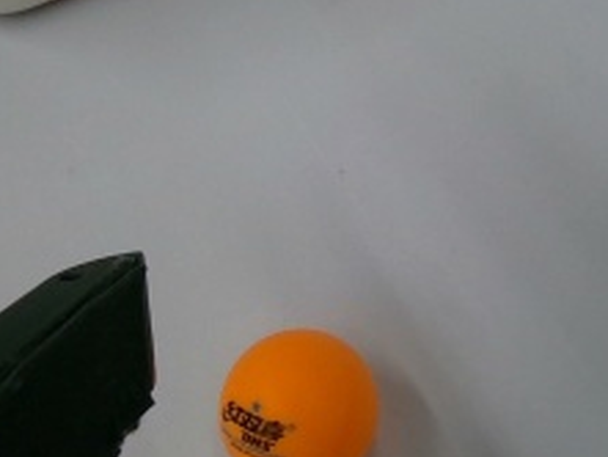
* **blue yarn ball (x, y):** Not found.
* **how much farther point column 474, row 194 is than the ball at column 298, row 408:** 6.1 cm.
